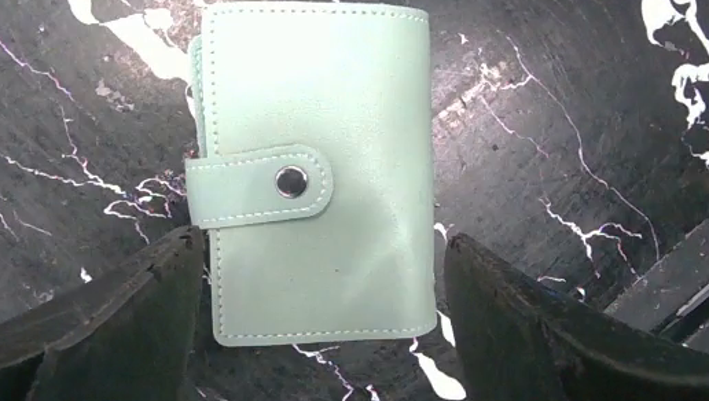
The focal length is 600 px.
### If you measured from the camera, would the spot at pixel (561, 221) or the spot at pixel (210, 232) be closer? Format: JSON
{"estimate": "spot at pixel (210, 232)"}

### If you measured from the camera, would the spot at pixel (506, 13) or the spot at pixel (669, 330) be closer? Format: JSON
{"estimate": "spot at pixel (506, 13)"}

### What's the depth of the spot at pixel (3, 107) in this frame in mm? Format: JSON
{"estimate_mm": 181}

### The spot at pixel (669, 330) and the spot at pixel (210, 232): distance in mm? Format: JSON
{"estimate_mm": 188}

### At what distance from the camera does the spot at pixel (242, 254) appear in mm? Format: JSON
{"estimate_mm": 187}

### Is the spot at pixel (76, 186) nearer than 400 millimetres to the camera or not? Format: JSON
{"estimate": true}

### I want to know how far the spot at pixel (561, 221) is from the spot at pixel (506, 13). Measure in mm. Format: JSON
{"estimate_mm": 79}

